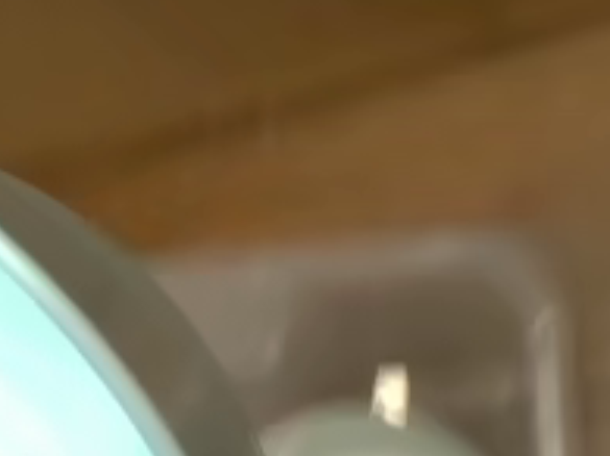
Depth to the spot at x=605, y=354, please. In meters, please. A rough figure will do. 0.41 meters.
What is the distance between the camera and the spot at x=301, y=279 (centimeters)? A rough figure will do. 46 centimeters.
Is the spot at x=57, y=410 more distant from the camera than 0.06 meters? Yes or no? Yes.
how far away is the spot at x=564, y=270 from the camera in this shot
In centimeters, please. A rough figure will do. 42 centimeters.
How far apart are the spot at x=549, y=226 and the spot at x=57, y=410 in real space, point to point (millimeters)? 323 millimeters.
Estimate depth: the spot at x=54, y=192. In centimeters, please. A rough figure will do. 52 centimeters.
